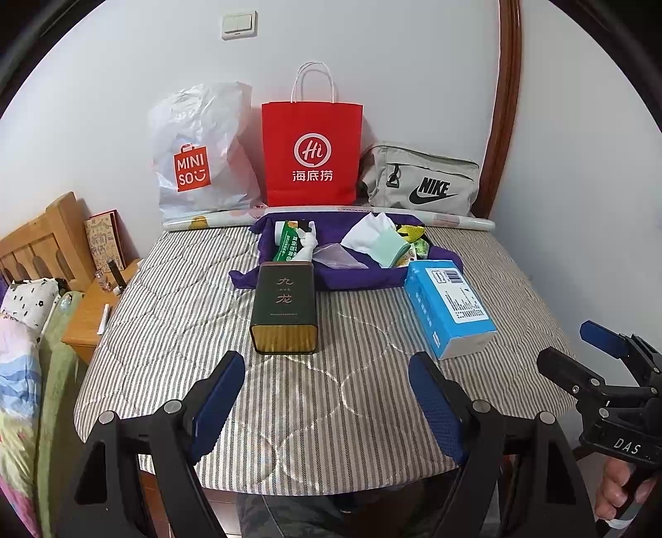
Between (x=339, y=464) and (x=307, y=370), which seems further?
(x=307, y=370)

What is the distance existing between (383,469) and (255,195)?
60.2 centimetres

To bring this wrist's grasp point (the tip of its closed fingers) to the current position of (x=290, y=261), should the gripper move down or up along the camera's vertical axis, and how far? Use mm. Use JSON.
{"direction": "up", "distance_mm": 72}

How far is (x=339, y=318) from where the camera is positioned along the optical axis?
1.230 feet

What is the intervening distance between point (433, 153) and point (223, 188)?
52.7 cm

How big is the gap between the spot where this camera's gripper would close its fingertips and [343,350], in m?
0.21

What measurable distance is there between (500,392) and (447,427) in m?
0.31

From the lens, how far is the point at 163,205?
50.8 cm

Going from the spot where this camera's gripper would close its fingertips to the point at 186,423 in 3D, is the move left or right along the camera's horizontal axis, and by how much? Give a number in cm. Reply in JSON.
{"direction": "left", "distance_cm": 4.4}

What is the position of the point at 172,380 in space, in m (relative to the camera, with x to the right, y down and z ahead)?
(-0.203, 0.123, 0.274)

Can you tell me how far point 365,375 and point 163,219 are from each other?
0.57 metres

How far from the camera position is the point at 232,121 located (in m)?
0.43

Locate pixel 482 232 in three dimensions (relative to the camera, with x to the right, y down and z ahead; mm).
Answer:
(447, -157, 622)

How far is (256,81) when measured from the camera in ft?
1.53

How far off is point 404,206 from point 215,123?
1.596ft

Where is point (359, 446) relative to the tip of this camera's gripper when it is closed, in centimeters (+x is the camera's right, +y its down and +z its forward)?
(3.6, 13.9, 10.7)

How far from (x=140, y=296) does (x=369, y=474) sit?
459mm

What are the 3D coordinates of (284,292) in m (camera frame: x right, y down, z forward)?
(-0.053, 0.006, 0.317)

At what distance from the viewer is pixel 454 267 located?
0.38 metres

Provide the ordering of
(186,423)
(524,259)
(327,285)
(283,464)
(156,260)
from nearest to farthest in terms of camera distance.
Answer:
(186,423), (283,464), (327,285), (156,260), (524,259)

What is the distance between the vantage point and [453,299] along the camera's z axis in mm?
328

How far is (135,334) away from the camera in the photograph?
316mm

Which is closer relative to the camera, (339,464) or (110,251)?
(339,464)

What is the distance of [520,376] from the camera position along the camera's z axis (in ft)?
0.97

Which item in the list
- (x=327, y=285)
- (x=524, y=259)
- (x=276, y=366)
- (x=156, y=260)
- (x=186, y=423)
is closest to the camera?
(x=186, y=423)

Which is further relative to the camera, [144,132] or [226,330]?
[144,132]

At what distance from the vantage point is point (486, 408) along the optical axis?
6.8 cm
